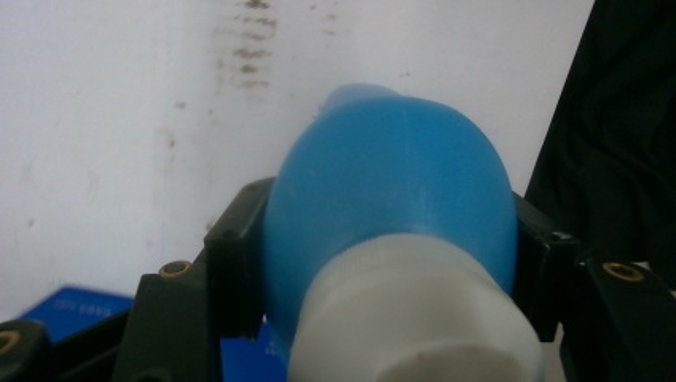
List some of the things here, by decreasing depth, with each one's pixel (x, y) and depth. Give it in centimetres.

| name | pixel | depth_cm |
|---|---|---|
| black cloth | [605, 171] | 37.9 |
| blue box | [69, 311] | 28.9 |

